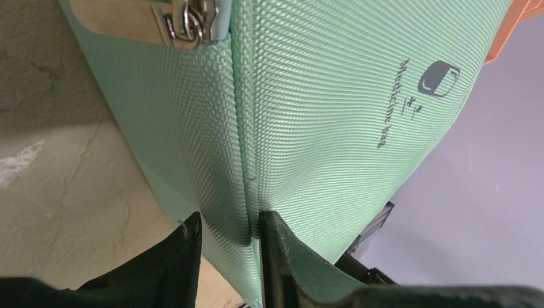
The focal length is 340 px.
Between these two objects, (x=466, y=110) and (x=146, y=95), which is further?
(x=466, y=110)

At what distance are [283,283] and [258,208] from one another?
0.05 m

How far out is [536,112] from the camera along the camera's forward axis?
688 mm

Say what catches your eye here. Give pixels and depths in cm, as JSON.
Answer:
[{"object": "medicine kit", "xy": [325, 86], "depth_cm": 12.2}]

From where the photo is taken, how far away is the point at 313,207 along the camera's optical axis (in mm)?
169

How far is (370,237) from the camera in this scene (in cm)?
91.8

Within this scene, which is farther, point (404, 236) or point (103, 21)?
point (404, 236)

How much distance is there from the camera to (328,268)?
0.09m

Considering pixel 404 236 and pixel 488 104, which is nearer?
pixel 488 104

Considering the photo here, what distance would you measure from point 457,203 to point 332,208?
0.72 meters

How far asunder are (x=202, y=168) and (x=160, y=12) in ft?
0.18

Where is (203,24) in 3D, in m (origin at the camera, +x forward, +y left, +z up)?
(0.080, 0.016, 0.031)

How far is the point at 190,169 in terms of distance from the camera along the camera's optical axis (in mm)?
126

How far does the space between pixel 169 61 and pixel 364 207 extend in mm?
173

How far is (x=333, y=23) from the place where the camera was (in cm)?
10.7

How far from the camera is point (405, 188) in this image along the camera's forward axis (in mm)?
861

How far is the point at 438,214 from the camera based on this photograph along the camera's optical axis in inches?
32.36

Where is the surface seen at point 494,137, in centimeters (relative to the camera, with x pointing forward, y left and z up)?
(73.4, -46.6, 3.5)
